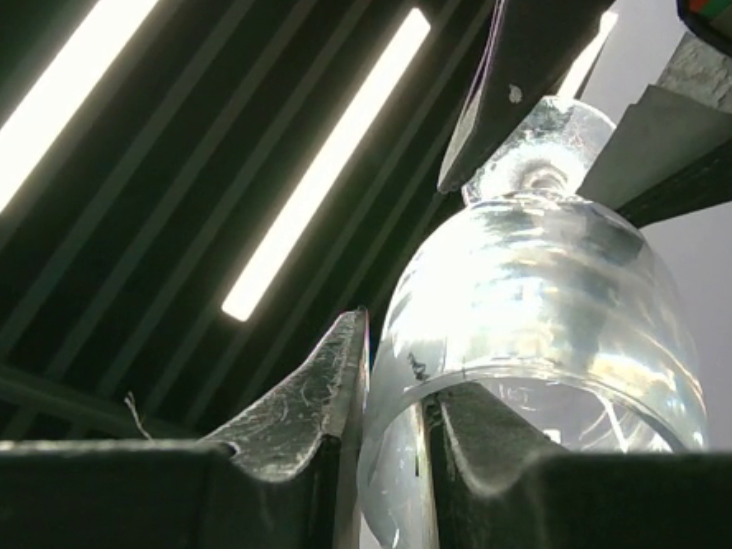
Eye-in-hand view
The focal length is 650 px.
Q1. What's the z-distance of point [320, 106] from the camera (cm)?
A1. About 199.6 cm.

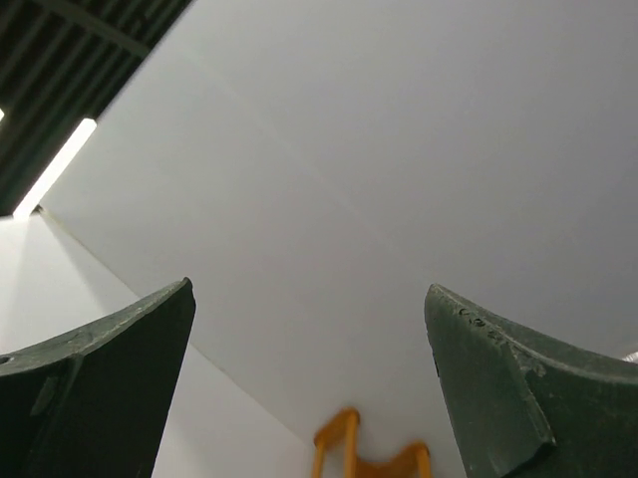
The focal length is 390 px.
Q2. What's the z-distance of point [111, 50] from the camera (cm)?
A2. About 205.2 cm.

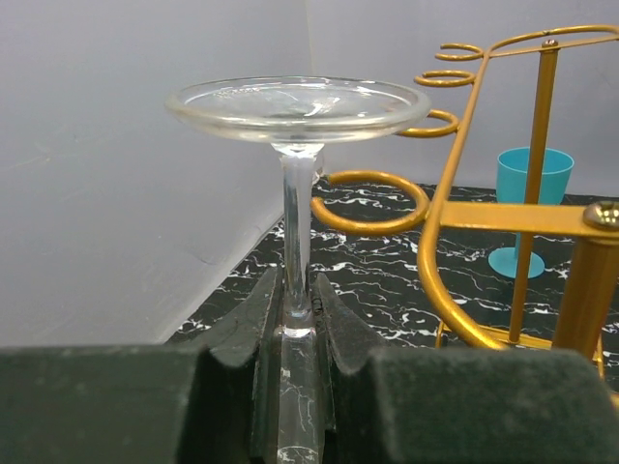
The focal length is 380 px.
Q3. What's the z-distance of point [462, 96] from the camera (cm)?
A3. About 72.7 cm.

